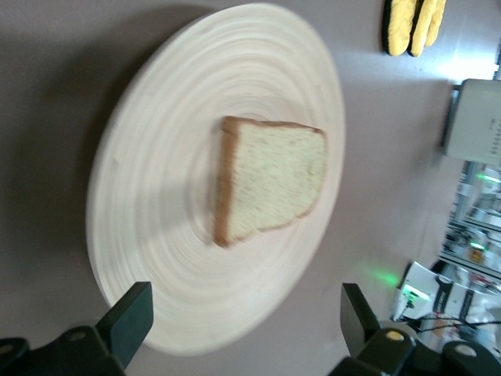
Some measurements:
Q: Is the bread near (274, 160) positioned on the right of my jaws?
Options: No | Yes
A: Yes
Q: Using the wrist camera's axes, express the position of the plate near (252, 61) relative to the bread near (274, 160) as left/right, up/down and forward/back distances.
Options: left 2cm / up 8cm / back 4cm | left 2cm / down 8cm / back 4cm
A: left 2cm / up 8cm / back 4cm
